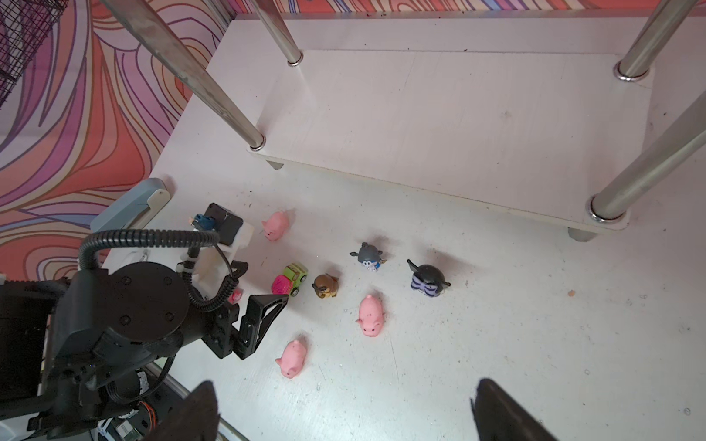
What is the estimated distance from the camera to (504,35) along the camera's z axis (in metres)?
0.50

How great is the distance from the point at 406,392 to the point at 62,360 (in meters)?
0.33

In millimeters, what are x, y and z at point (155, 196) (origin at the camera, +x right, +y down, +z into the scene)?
(-398, -44, 578)

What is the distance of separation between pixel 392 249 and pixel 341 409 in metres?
0.21

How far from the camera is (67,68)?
538mm

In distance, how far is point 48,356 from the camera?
204 mm

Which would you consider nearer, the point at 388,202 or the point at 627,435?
the point at 627,435

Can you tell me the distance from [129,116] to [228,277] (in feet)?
1.83

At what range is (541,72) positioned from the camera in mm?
380

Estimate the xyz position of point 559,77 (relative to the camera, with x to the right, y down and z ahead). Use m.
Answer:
(0.252, -0.162, 0.371)

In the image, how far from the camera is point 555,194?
328 mm

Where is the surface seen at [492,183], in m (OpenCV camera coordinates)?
(0.163, -0.040, 0.353)

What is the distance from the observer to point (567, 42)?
0.47 meters

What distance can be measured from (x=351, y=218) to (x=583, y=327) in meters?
0.31

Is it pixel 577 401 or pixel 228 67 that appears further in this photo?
pixel 228 67

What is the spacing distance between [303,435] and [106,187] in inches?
24.99

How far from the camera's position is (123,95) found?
625mm

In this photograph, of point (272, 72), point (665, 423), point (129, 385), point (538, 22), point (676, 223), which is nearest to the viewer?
point (665, 423)

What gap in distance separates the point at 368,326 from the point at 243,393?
0.22 m

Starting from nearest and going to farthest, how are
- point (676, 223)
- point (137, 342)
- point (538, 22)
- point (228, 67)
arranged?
1. point (137, 342)
2. point (676, 223)
3. point (538, 22)
4. point (228, 67)

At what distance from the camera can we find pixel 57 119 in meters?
0.54

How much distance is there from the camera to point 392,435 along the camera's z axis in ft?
1.15

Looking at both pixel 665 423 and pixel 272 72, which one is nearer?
pixel 665 423
